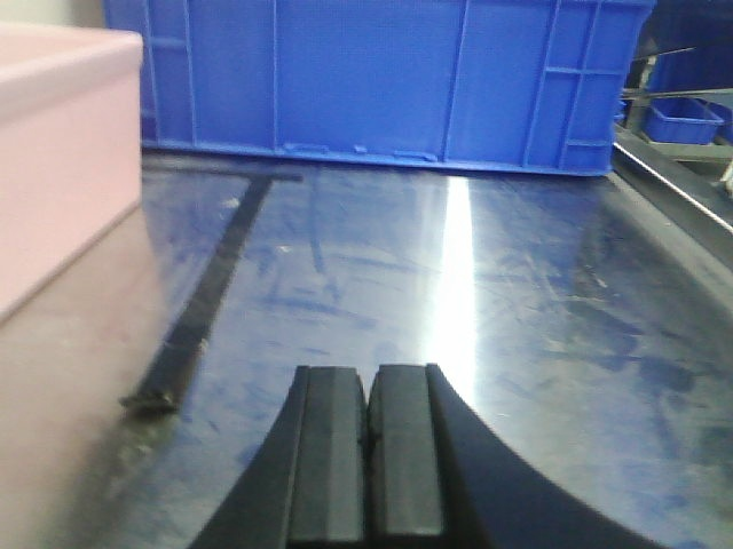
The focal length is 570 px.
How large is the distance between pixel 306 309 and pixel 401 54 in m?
0.235

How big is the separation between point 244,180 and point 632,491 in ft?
1.057

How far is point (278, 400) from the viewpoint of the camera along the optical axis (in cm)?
22.3

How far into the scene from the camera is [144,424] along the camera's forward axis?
0.208 meters

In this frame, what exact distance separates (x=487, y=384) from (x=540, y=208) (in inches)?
8.53

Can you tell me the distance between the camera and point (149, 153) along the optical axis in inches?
17.95

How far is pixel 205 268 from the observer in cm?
30.9

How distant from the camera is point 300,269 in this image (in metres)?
0.316

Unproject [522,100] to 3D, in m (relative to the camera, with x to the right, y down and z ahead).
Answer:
(0.120, -0.120, 0.440)

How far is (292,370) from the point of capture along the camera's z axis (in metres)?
0.241

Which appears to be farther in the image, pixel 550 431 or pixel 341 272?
pixel 341 272

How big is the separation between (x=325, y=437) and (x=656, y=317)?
0.880 ft

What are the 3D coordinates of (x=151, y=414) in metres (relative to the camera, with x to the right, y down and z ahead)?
(-0.080, 0.060, 0.212)

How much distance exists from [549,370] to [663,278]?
0.135 meters

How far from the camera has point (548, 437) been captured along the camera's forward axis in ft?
0.714

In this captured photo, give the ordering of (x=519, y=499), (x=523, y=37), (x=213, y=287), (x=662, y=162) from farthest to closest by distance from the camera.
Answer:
(x=662, y=162), (x=523, y=37), (x=213, y=287), (x=519, y=499)

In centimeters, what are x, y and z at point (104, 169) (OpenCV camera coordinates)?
(-14.6, -4.8, 32.0)

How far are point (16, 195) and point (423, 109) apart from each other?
0.292 metres

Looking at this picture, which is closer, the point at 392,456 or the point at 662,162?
the point at 392,456

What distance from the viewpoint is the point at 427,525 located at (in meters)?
0.074

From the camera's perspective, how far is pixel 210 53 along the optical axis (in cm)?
42.7

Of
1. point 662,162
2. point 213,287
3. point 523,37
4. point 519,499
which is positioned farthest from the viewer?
point 662,162
